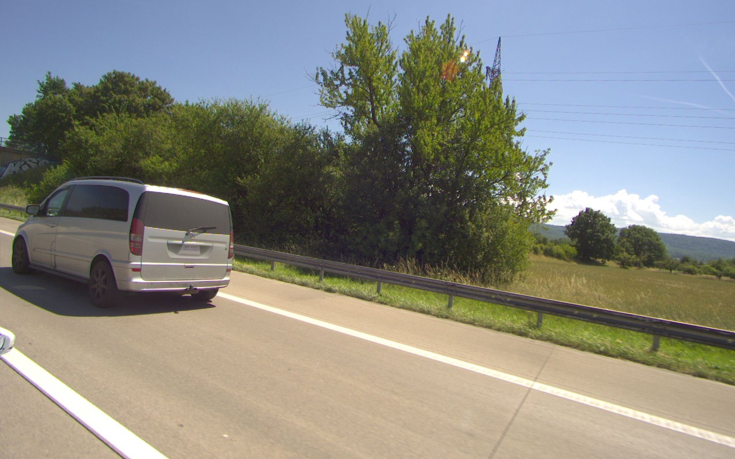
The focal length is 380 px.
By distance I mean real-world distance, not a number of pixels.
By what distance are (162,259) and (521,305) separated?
6.95 meters

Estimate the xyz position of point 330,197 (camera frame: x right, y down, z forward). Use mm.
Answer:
(-2093, -2207, 20576)

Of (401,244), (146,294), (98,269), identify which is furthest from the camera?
(401,244)

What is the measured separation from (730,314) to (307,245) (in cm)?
1917

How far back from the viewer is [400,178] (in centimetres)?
1567

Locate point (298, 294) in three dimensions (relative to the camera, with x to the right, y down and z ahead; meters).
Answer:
(-1.75, 1.29, 9.28)

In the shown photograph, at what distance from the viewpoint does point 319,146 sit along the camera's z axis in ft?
58.6

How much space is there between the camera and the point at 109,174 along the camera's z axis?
26.8 meters

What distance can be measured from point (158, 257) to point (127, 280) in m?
0.78

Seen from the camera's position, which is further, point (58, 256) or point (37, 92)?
point (37, 92)

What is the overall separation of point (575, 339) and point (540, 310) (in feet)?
2.83

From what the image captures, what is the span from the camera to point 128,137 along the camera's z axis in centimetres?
2415

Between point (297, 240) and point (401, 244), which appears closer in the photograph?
point (401, 244)

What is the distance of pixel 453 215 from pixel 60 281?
617 inches

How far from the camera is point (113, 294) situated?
5418mm

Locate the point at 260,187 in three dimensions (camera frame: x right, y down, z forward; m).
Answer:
(-5.17, -2.41, 18.00)

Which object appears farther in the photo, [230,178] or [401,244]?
[230,178]

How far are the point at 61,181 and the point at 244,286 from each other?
35.2 metres

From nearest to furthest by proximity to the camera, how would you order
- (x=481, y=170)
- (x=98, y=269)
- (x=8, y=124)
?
(x=98, y=269) < (x=481, y=170) < (x=8, y=124)

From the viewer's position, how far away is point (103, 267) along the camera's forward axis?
5.54 meters

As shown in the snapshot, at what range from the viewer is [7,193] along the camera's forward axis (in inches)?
1583

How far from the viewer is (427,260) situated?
15.0 m

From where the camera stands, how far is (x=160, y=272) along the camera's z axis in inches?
190
